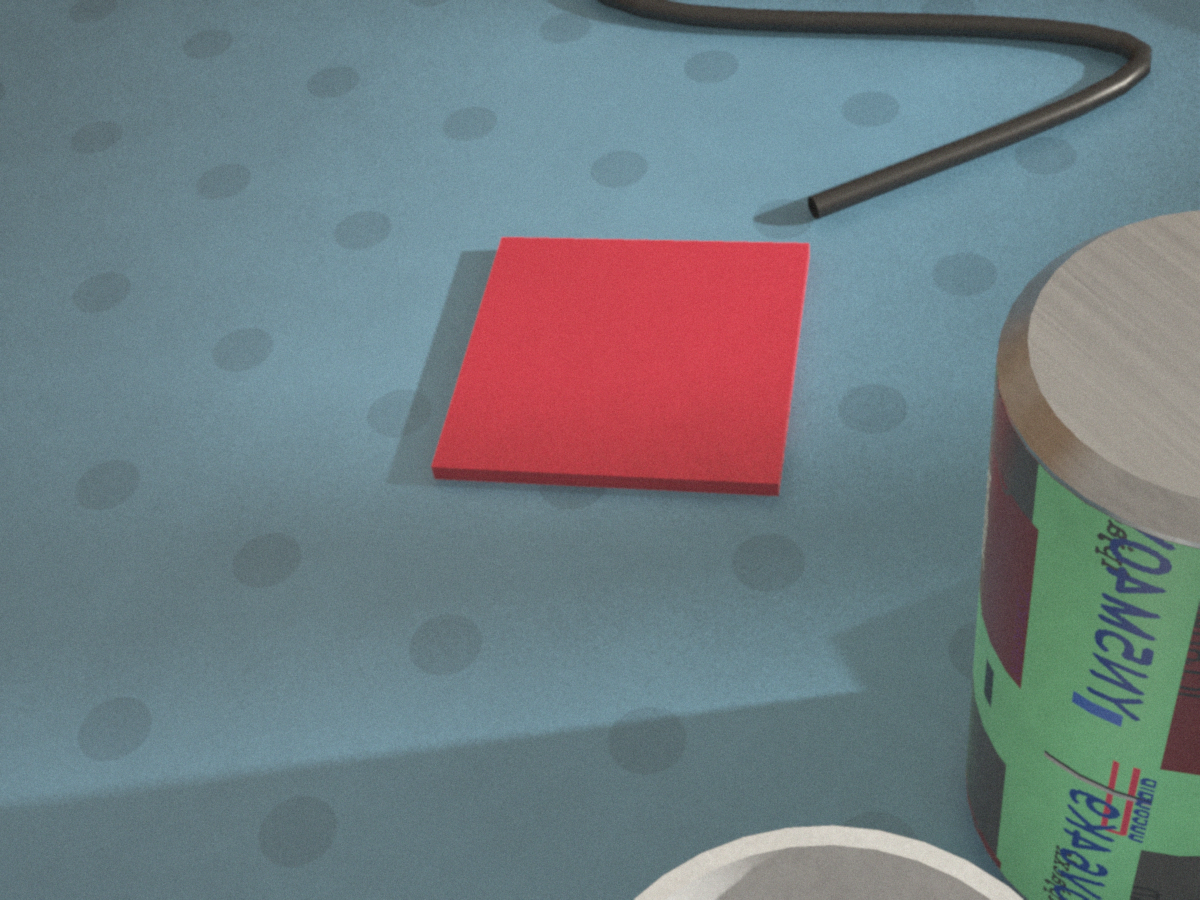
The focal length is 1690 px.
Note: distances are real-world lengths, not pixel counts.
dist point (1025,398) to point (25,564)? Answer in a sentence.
Measured in 3D, the distance from point (1025,398) to point (25,564) is 10.1 inches.
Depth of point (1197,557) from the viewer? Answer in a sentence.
Relative to the camera, point (1197,557) sits at a depth of 8.6 inches.
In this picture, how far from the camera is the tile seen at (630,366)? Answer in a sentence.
The z-distance from the camera to the tile seen at (630,366) is 16.2 inches.
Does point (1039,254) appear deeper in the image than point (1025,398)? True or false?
true
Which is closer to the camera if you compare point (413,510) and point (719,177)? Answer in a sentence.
Weighing point (413,510) against point (719,177) for camera distance, the nearer is point (413,510).
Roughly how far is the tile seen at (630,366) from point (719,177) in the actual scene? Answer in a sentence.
The vector from the tile seen at (630,366) to point (719,177) has a length of 3.1 inches.
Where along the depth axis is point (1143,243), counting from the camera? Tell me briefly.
The camera's distance to point (1143,243) comes out to 9.8 inches.
